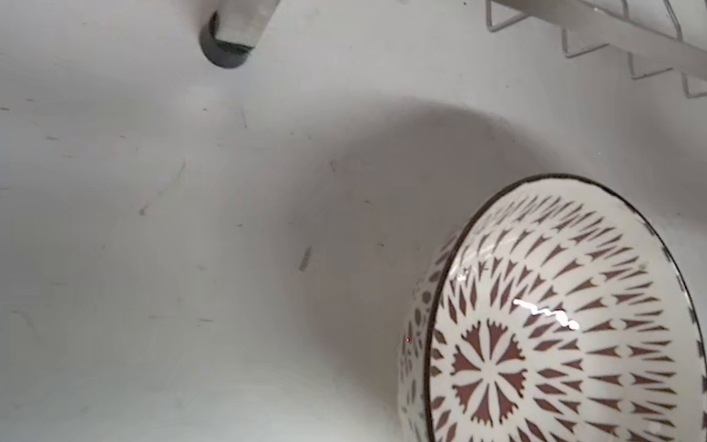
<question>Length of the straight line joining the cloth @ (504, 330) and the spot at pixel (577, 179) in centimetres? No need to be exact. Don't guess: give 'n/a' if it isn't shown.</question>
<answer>n/a</answer>
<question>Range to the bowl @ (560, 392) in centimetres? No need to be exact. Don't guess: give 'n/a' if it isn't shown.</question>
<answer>22</answer>
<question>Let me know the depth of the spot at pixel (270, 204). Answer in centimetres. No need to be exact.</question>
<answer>20</answer>
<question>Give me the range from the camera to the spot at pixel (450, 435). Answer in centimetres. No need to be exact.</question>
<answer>20</answer>
